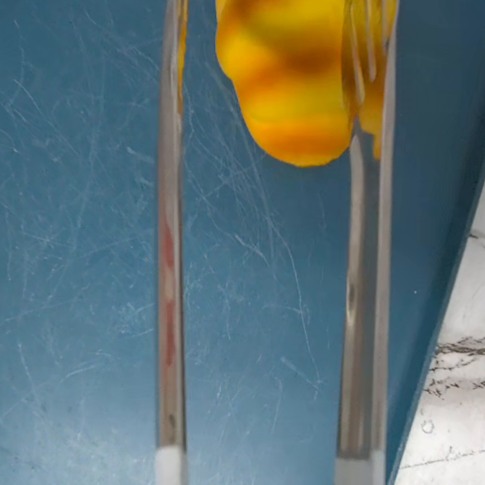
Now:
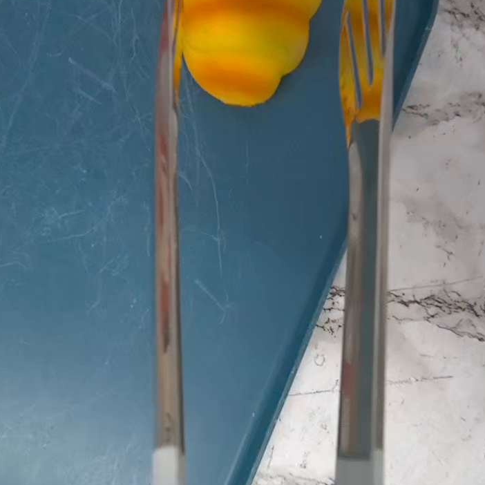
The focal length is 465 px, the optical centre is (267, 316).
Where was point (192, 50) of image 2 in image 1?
[254, 118]
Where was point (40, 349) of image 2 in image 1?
[132, 448]
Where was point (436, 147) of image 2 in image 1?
out of view
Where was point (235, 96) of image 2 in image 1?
[307, 157]
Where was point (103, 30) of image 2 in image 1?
[159, 112]
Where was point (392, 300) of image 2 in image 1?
out of view
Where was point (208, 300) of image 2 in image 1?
[298, 378]
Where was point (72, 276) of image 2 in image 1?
[156, 370]
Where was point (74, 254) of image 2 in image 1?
[156, 347]
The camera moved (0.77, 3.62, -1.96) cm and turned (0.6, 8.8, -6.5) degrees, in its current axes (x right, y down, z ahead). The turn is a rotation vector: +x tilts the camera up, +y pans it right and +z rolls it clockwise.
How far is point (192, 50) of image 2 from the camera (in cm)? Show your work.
In image 1: (254, 118)
Lens distortion: small, but non-square pixels can throw off triangulation
Estimated depth ≈ 19.7 cm
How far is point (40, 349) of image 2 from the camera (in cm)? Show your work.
In image 1: (132, 448)
Lens distortion: small, but non-square pixels can throw off triangulation
Estimated depth ≈ 22.9 cm
